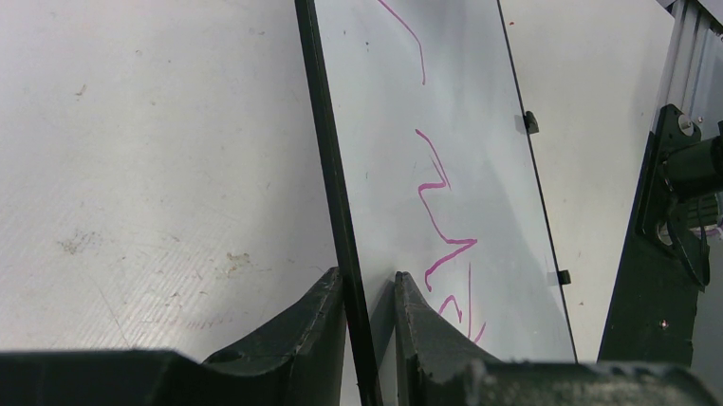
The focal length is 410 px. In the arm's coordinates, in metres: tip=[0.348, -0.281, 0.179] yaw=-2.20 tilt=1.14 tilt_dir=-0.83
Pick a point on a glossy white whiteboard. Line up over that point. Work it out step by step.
Glossy white whiteboard: pixel (440, 175)
Spot straight below the gripper: (369, 279)
Offset right in the image ≈ 0.049 m
Offset up in the image ≈ 0.057 m
Image right, in the arm's axes = (cos(yaw), sin(yaw)) = (cos(-2.20), sin(-2.20)) = (-0.589, -0.808)
Image up, in the arm's axes = (-sin(yaw), cos(yaw)) = (0.808, -0.589)
Move = offset right × image right + offset up × image up = 0.049 × (-0.589, -0.808) + 0.057 × (0.808, -0.589) = (0.017, -0.073) m
Target = tip + move = (0.348, -0.281) + (0.017, -0.073) = (0.365, -0.354) m
Distance to move = √(0.017² + (-0.073)²) = 0.075 m
Already lined up (within 0.02 m)? 0.075 ≥ 0.02, so no
